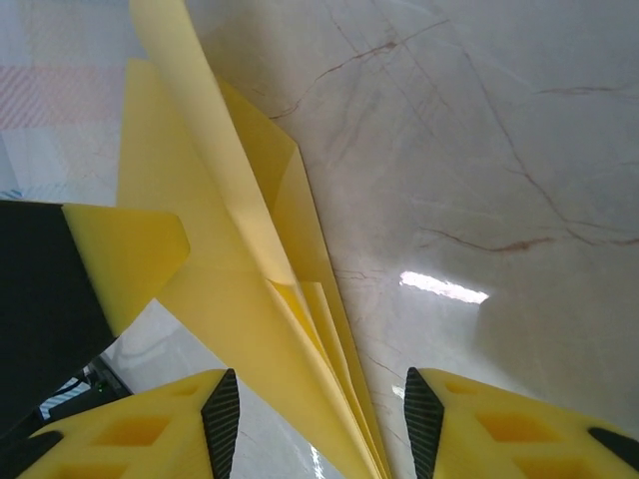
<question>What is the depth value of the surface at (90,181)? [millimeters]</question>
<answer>Approx. 293 millimeters.</answer>
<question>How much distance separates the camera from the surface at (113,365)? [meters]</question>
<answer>Approx. 0.441 meters.</answer>
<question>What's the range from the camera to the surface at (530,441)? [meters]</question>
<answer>Approx. 0.065 meters.</answer>
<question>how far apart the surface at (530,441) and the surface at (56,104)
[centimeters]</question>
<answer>Approx. 35.9 centimeters.</answer>
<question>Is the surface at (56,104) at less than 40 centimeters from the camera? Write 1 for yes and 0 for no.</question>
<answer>1</answer>
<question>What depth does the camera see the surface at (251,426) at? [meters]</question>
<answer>Approx. 0.213 meters.</answer>
